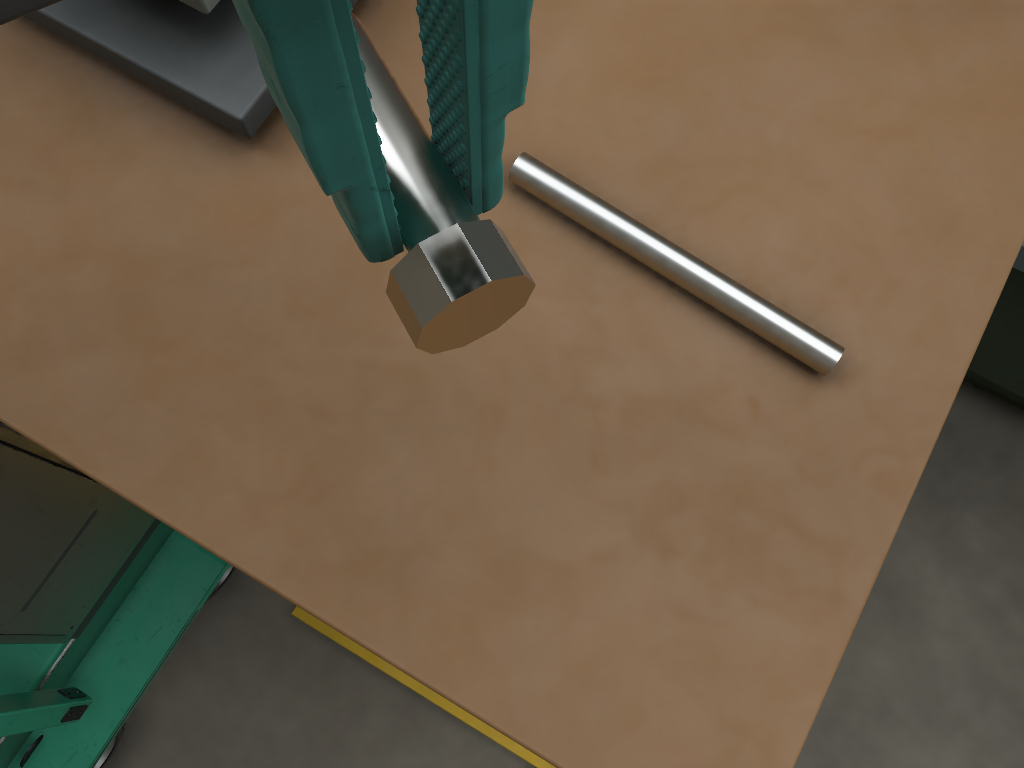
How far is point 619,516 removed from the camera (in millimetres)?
373

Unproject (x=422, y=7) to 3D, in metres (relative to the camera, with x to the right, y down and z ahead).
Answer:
(-0.020, -0.083, 0.182)

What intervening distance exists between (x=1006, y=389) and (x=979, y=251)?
1.040 meters

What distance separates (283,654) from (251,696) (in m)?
0.070

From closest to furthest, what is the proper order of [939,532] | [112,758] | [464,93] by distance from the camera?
[464,93], [112,758], [939,532]

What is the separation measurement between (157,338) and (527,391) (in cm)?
17.7

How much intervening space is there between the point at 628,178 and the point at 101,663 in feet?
3.178

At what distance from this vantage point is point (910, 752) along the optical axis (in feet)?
3.861

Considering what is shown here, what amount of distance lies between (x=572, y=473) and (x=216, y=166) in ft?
0.774

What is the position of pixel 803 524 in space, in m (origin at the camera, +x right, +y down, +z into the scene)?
(0.132, 0.064, 0.374)

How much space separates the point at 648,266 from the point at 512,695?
0.679 feet

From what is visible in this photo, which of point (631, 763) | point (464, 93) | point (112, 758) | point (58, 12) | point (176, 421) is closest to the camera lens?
point (464, 93)

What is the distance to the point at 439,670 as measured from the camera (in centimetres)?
35.2

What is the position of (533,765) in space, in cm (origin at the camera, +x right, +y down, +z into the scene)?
(3.0, 53.2, 115.1)

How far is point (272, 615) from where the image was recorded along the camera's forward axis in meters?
1.208

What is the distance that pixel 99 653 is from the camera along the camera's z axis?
105.1 centimetres

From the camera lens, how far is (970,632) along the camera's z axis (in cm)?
122.6

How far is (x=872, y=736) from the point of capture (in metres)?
1.182

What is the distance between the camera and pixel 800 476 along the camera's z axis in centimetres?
38.0

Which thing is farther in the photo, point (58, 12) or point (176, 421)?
point (58, 12)

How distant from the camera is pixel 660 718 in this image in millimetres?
349

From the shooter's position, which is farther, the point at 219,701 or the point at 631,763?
the point at 219,701

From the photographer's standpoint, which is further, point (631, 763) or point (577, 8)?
point (577, 8)
